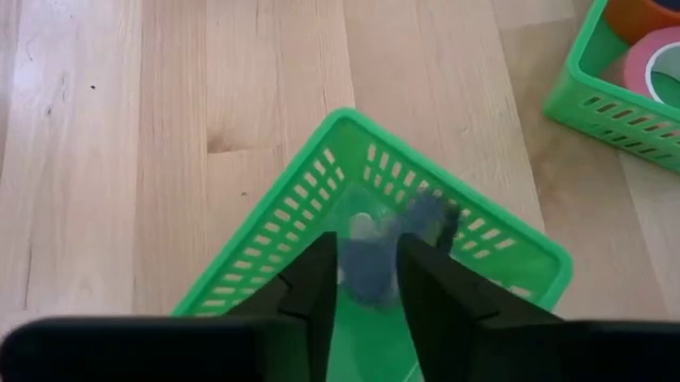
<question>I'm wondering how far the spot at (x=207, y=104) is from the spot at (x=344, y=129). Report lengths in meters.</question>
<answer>0.114 meters</answer>
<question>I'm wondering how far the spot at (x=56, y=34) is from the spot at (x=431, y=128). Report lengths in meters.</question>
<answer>0.270 meters</answer>
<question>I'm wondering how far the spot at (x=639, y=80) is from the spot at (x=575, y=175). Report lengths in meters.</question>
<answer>0.053 meters</answer>
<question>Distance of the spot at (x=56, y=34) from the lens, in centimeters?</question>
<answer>24.3 centimeters</answer>
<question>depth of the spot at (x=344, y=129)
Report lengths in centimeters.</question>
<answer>15.2 centimeters</answer>
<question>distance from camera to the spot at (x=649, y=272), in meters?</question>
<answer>0.176 meters</answer>
